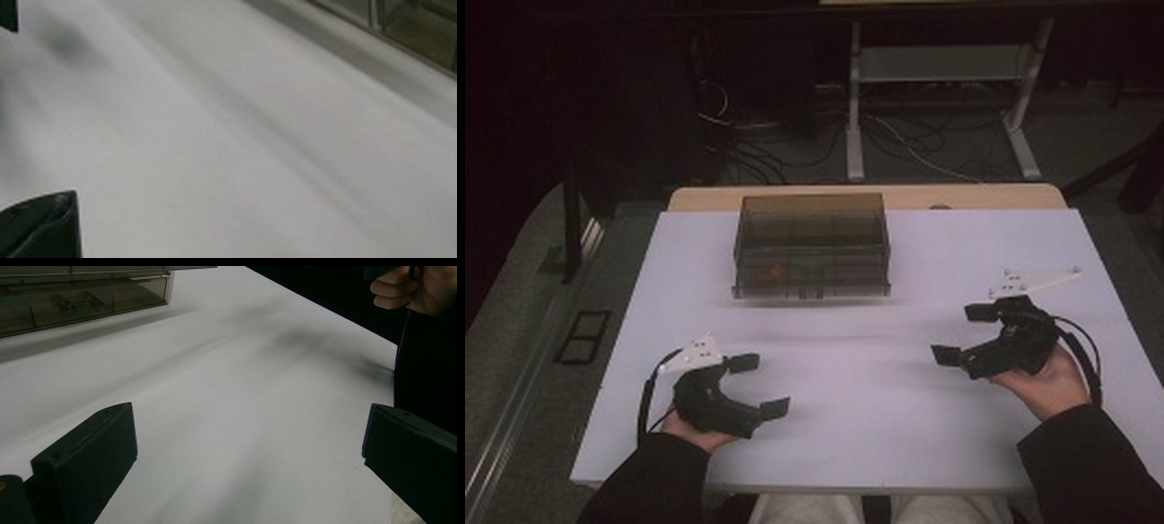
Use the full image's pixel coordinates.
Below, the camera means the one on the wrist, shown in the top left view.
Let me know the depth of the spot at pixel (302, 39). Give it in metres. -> about 0.302 metres
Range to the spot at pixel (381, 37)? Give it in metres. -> about 0.285 metres
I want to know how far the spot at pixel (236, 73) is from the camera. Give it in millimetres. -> about 297 millimetres
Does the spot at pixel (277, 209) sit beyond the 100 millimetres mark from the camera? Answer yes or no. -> yes
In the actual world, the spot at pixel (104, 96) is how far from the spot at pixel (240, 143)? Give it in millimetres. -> about 103 millimetres
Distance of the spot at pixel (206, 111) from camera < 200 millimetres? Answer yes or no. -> no
